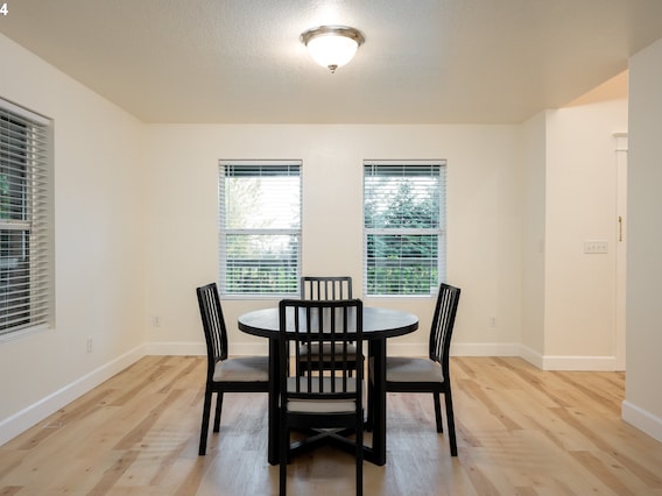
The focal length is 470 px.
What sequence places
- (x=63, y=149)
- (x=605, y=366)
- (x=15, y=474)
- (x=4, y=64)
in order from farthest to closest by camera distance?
(x=605, y=366) > (x=63, y=149) > (x=4, y=64) > (x=15, y=474)

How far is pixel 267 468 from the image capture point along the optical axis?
2.49m

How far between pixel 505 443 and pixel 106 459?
2.29 m

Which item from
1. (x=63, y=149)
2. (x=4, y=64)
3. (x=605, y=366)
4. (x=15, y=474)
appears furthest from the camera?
(x=605, y=366)

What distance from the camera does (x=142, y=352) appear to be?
16.0 feet

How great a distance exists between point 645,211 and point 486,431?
5.70ft

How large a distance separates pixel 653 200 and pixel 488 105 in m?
1.78

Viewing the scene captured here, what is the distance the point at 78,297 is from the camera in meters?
3.67

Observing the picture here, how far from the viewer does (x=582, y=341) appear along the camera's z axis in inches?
174

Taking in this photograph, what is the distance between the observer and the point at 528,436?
2925 millimetres

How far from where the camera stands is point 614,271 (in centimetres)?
438

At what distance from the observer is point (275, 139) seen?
4.96 metres

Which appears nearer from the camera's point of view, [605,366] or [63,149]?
[63,149]

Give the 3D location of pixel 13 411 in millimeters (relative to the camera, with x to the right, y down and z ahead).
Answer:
(-1953, 1006, 2874)

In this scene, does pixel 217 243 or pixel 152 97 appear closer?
pixel 152 97

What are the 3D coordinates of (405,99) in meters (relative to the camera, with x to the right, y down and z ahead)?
(0.65, -1.30, 4.11)

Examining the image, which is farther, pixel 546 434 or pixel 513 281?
pixel 513 281

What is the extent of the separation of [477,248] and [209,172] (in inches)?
116

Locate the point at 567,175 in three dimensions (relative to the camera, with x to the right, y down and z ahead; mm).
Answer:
(2202, -680, 4403)

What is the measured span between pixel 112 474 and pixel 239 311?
8.51 ft

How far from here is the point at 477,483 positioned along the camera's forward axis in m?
2.33

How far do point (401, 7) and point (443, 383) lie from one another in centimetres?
205

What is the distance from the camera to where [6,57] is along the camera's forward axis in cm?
285
